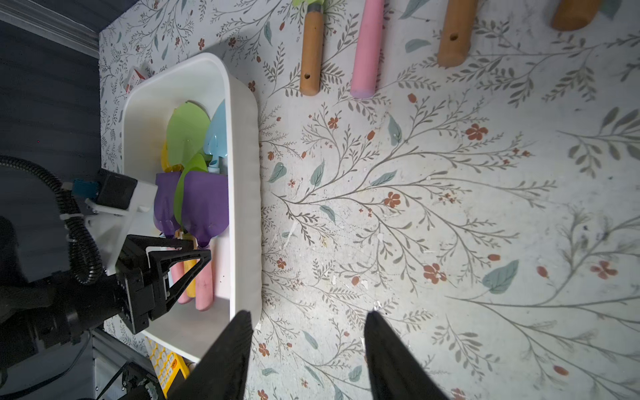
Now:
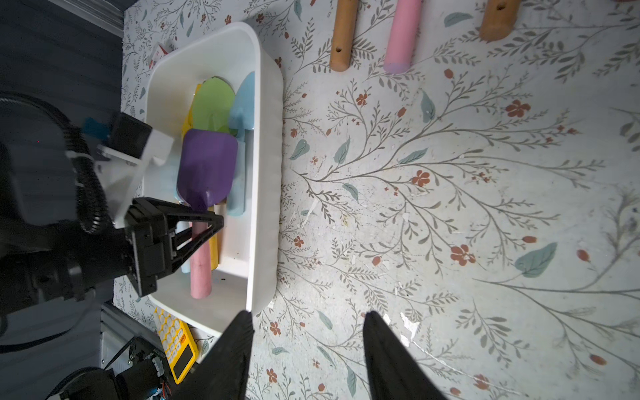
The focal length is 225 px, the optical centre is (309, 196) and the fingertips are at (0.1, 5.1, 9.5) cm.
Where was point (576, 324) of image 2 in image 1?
[540, 337]
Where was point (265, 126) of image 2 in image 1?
[239, 154]
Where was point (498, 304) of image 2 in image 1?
[469, 320]
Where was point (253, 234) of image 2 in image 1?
[233, 259]
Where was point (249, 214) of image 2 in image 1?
[228, 240]
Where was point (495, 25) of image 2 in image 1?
[450, 54]
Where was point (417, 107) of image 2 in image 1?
[385, 130]
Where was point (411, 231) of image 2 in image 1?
[386, 251]
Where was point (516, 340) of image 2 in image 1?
[487, 354]
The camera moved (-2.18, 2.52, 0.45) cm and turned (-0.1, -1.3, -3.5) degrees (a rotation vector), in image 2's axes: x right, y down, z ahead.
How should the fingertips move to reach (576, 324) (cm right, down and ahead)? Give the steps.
Match in image 1: (540, 337)
Lens distortion: small
With the camera's turn undone = (540, 337) rotated by (0.1, 1.3, 3.5) degrees = (541, 354)
Shift in x = 541 - 576 = -35 px
Pixels from centre = 541 - 309 = 232 px
Depth = (focal length × move right - pixels from centre × move ahead) / shift = (225 × (-2.18) - 232 × 0.45) / (-35) = (-490.5 - 104.4) / (-35) = -594.9 / (-35) = 17.0 cm
Right of the camera ≈ 20.2 cm
Down from the camera ≈ 9.1 cm
From the fingertips = (right, down, depth) - fingertips = (20.2, 9.1, 17.0) - (0.1, 5.1, 9.5) = (20.1, 4.0, 7.5) cm
Between the fingers? no
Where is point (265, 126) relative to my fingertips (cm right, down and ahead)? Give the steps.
Match in image 1: (239, 154)
Lens distortion: small
With the camera's turn undone = (239, 154) rotated by (0.1, 1.3, 3.5) degrees = (247, 150)
Shift in y = 150 - 126 = 24 px
Pixels from centre = 150 - 196 = -46 px
Depth = (focal length × move down - pixels from centre × move ahead) / shift = (225 × 2.52 - (-46) × 0.45) / 24 = (567 - (-20.7)) / 24 = 587.7 / 24 = 24.5 cm
Right of the camera ≈ -4.8 cm
Down from the camera ≈ -7.1 cm
From the fingertips = (right, down, depth) - fingertips = (-4.8, -7.1, 24.5) - (0.1, 5.1, 9.5) = (-4.9, -12.2, 15.0) cm
Between the fingers? no
